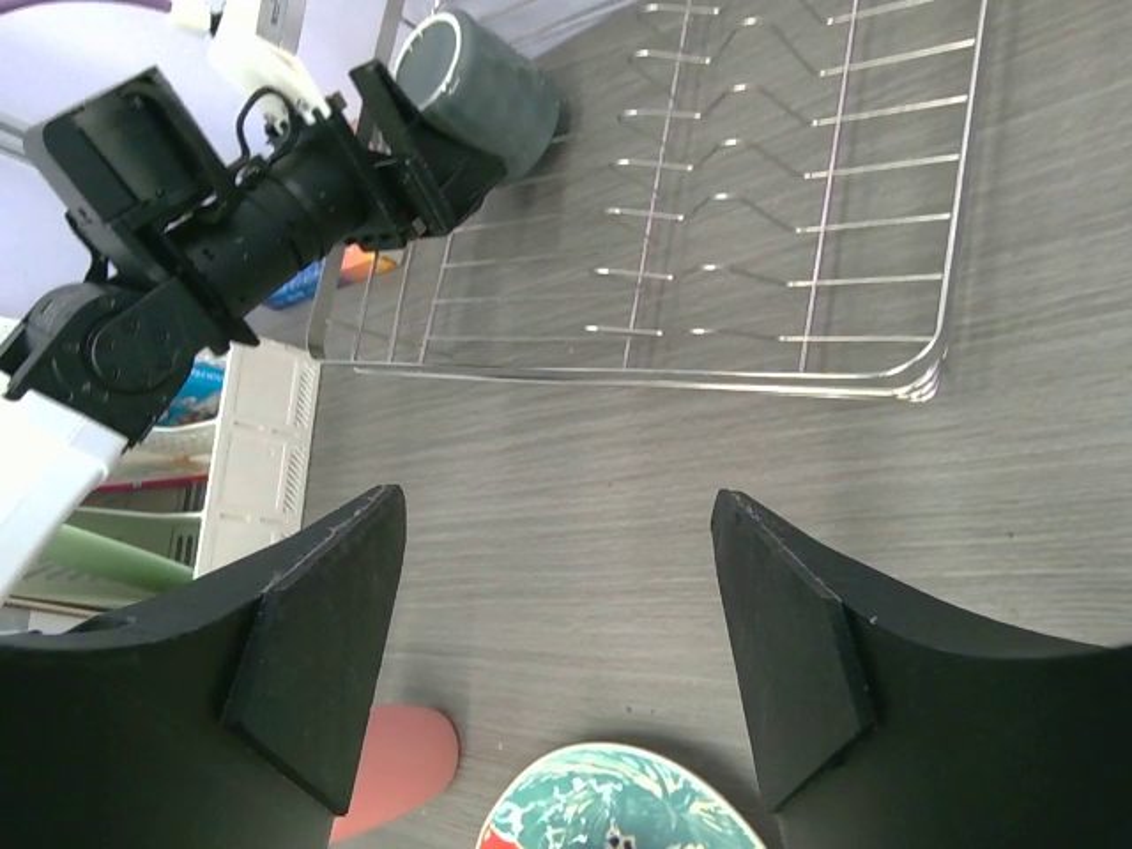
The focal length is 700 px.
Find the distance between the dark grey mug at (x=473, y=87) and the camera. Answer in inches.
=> 17.3 inches
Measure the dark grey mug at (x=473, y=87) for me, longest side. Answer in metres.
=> 0.117 metres
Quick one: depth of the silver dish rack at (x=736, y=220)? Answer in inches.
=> 16.4 inches
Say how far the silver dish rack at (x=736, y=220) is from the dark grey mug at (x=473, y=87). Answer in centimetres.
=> 18.8 centimetres
